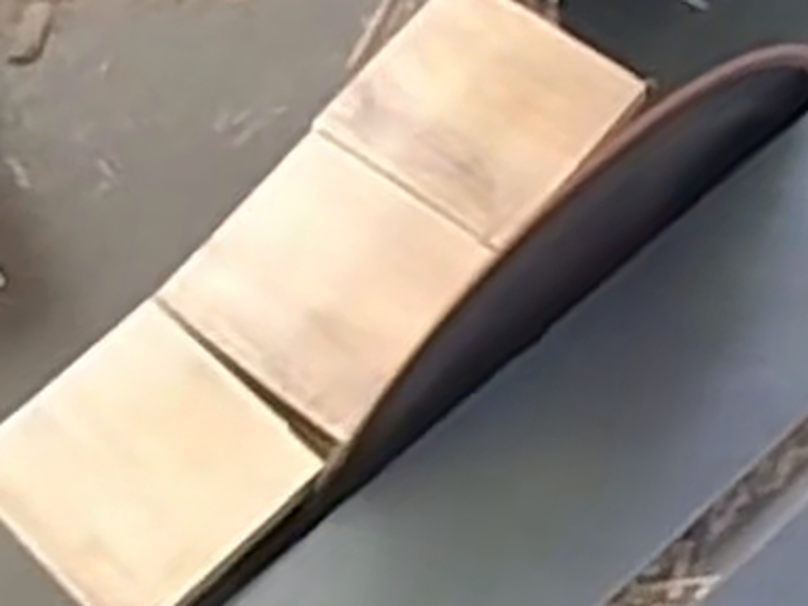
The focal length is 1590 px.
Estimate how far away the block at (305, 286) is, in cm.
56.6
